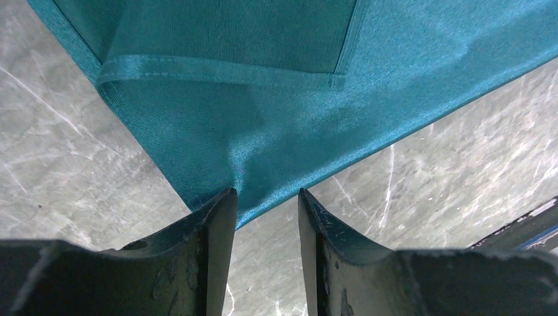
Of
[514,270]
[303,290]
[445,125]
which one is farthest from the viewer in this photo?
[303,290]

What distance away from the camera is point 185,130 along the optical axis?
0.452 feet

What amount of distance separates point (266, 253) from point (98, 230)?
11.0 cm

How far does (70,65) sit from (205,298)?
105mm

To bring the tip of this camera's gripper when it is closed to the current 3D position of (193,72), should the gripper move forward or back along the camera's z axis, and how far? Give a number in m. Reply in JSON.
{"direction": "back", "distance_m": 0.031}

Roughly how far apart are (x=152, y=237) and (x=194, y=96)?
70mm

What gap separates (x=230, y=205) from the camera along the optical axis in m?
0.128

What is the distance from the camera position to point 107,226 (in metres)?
0.157

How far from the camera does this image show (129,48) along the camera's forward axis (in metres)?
0.105

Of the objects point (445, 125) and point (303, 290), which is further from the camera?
point (303, 290)

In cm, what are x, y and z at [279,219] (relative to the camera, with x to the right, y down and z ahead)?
(0.1, 4.1, 19.6)

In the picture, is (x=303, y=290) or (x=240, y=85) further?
(x=303, y=290)

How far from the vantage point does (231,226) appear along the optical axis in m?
0.129

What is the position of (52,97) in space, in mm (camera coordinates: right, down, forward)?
(-94, -26, 117)

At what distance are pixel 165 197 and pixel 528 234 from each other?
0.401 metres

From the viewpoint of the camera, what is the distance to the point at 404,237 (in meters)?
0.256

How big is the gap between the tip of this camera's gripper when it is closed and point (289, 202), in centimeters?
4.4

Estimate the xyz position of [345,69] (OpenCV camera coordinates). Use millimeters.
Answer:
(36, -47, 149)

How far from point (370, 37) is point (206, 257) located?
129 mm

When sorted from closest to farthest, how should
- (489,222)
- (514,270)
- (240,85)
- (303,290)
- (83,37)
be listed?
(514,270) < (83,37) < (240,85) < (303,290) < (489,222)

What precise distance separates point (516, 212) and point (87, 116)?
386 mm

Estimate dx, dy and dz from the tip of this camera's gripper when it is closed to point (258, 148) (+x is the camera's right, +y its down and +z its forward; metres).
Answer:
(-0.004, -0.024, 0.006)

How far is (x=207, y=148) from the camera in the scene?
146 millimetres

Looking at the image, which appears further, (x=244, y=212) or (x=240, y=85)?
(x=244, y=212)

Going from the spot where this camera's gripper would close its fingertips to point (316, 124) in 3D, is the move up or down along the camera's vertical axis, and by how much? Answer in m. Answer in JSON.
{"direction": "up", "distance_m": 0.037}

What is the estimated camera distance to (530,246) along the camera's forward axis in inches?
13.49

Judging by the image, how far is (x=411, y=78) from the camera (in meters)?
0.162
